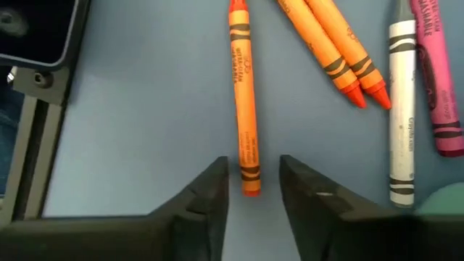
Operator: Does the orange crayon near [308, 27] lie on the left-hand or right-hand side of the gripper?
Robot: right
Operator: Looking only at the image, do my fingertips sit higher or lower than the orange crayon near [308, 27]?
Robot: lower
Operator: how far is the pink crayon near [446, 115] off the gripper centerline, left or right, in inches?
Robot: right 3.0
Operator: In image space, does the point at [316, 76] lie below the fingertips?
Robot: no
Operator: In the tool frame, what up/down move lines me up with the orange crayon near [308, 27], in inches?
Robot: up 2.4
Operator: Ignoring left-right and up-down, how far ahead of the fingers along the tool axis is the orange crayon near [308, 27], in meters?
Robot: 0.008
